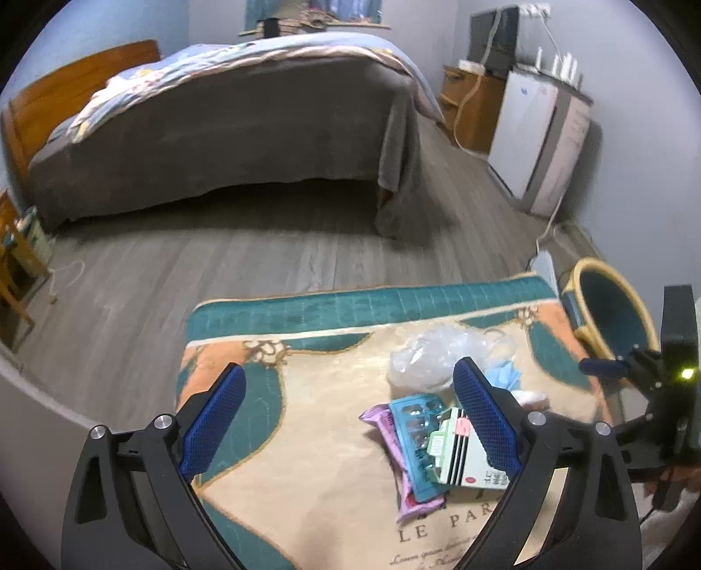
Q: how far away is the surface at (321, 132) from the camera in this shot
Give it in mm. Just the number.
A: 589
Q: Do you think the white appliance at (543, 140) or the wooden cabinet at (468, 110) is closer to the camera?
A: white appliance
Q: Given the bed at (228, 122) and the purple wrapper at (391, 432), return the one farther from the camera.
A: bed
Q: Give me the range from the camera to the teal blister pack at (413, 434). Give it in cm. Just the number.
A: 20.0
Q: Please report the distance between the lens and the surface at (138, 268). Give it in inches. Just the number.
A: 25.4
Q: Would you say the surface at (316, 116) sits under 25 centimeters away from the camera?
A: nope
